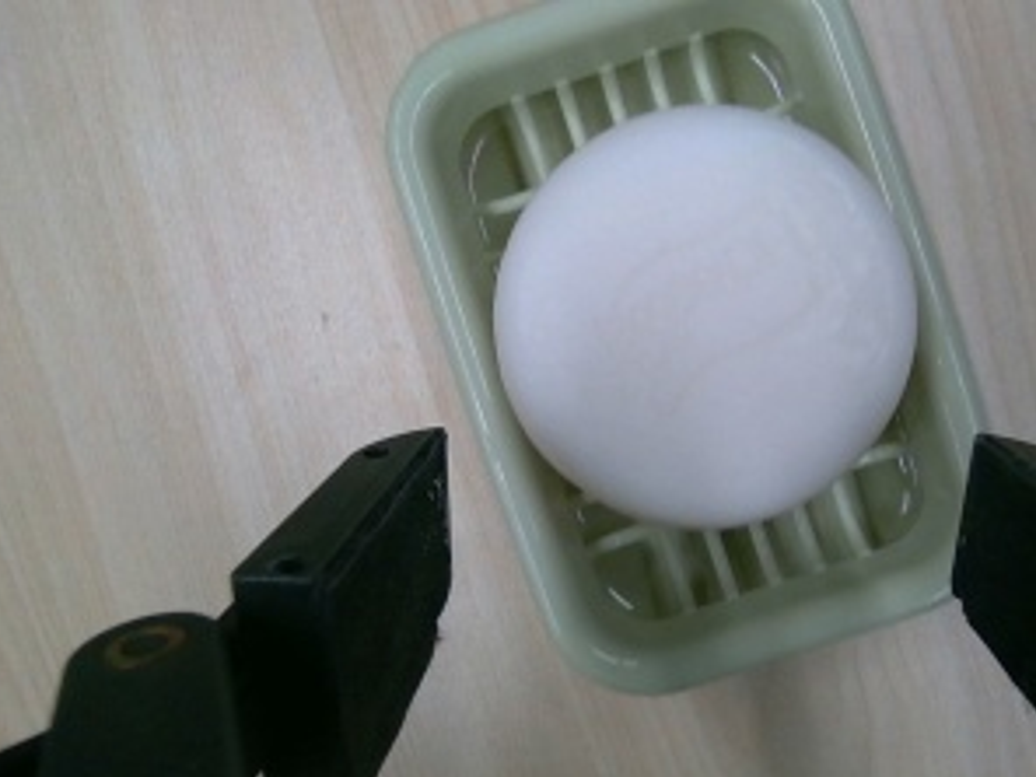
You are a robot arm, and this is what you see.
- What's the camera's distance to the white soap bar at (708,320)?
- The camera is 11.0 cm from the white soap bar at (708,320).
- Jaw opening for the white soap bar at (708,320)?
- Around 6.2 cm across.
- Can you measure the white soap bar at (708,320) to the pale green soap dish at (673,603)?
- Close to 6.2 cm.
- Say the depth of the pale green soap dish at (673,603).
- The pale green soap dish at (673,603) sits about 14.7 cm away.
